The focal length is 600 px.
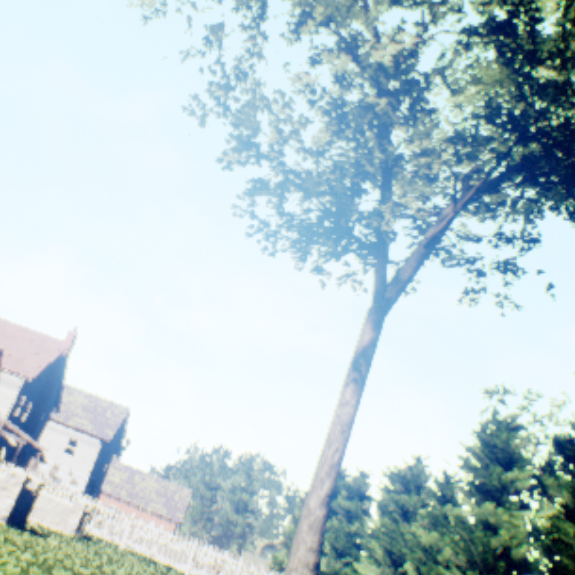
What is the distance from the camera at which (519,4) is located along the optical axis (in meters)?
15.8

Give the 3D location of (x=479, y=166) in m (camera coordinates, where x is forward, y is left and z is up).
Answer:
(22.93, -6.54, 4.41)

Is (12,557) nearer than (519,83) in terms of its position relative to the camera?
Yes

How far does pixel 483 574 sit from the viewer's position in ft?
113

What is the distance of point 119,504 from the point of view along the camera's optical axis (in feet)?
239

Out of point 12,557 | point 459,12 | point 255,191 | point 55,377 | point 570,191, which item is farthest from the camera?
point 55,377

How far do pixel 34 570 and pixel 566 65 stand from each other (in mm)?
16293

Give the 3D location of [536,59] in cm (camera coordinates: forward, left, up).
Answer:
(1704, -633, 610)

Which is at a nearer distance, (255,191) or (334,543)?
(255,191)

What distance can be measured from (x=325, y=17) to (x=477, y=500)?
2805 cm

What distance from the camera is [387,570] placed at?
1688 inches

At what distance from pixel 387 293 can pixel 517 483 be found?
21863 millimetres

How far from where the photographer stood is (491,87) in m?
20.3

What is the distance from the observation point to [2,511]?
1142 cm

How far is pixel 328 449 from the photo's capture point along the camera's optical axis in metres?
16.0

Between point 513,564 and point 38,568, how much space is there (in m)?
31.5

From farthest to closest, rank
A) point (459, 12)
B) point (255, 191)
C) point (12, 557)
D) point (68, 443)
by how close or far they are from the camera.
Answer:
point (68, 443)
point (255, 191)
point (459, 12)
point (12, 557)

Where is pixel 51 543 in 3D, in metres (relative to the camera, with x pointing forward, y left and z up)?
(11.75, 4.73, -5.06)

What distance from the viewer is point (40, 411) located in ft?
142

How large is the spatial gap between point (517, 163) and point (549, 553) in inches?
670

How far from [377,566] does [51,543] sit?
124 ft

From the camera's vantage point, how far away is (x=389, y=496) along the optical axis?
153ft

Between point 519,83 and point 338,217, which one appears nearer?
point 338,217
